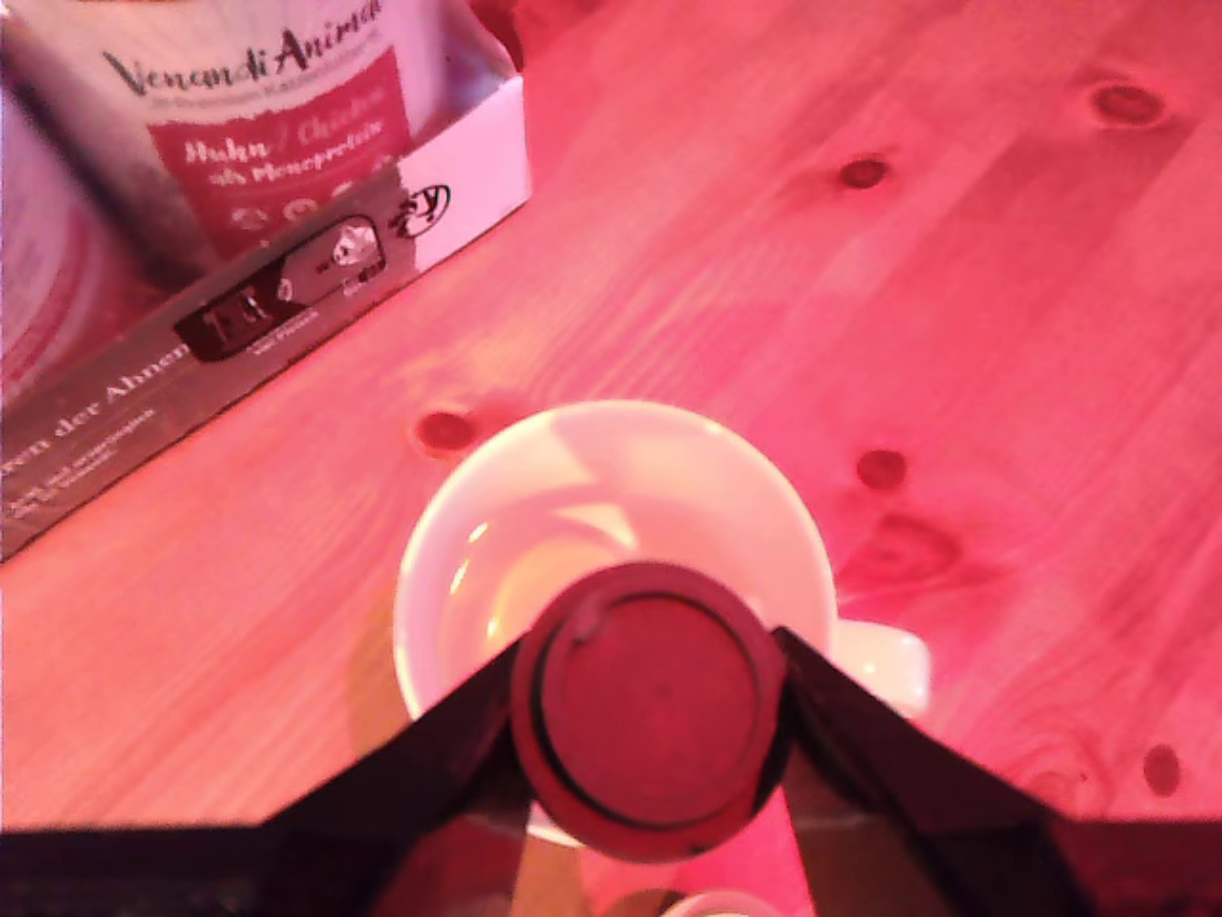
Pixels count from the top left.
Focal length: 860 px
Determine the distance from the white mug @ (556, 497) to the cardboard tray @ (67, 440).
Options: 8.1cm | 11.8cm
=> 11.8cm
